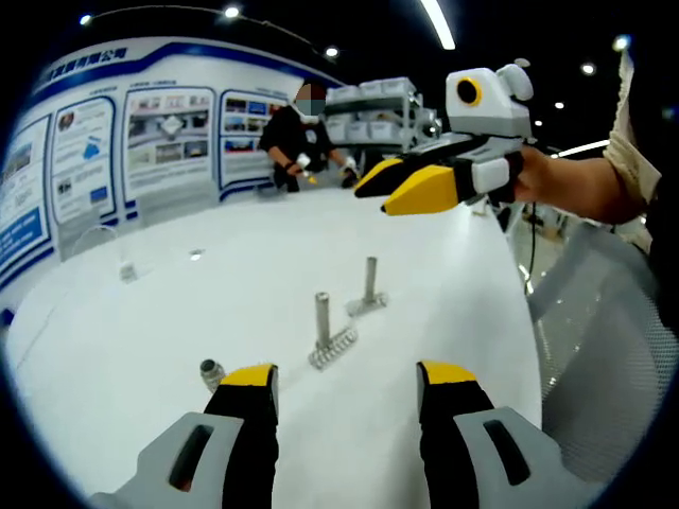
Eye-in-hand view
- Of the point at (232, 253) and the point at (481, 370), which has the smaller depth?
A: the point at (232, 253)
B: the point at (481, 370)
- B
- Tell me which of the point at (416, 189) and the point at (294, 286) is more distant from the lens.
A: the point at (416, 189)
B: the point at (294, 286)
- B
- Any idea how far the point at (310, 451) is from the point at (232, 253)?
A: 73.4 centimeters
B: 38.6 centimeters
- B
- Report the depth value at the point at (388, 145).
A: 77.6 centimeters
B: 238.6 centimeters
C: 136.1 centimeters
D: 418.3 centimeters
- B
- What's the camera's distance to the point at (227, 130)?
A: 102.1 centimeters
B: 547.2 centimeters
C: 178.7 centimeters
D: 312.7 centimeters
- C
- How far away does the point at (310, 451) sit from the point where this was shot?
A: 17.2 centimeters
B: 10.5 centimeters
C: 28.0 centimeters
- B
